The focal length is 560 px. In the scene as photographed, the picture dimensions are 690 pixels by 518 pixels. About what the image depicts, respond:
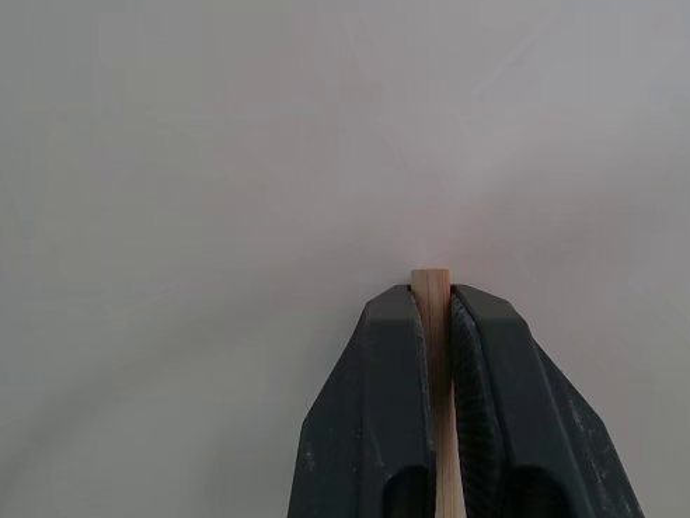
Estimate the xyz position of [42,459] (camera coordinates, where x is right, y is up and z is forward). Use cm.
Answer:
(-5.9, -4.0, 11.2)

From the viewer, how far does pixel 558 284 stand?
0.110 m

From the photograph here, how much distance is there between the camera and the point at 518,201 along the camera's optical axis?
0.359 ft

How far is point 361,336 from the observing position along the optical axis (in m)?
0.076

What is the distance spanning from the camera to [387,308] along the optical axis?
8.4 cm

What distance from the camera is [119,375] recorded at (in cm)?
11.2

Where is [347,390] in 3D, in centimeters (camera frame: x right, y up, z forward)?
(0.0, -1.6, 6.9)

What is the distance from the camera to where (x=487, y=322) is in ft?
0.252

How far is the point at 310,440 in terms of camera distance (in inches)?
2.54

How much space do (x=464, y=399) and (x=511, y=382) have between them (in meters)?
0.011

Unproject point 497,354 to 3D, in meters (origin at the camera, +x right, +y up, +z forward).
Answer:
(0.020, -0.012, 0.071)

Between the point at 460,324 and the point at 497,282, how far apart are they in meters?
0.030

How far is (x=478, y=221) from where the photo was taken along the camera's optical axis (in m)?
0.109

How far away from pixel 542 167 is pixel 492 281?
0.083 ft

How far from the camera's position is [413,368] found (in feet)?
0.228

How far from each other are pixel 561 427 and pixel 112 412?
3.42 inches
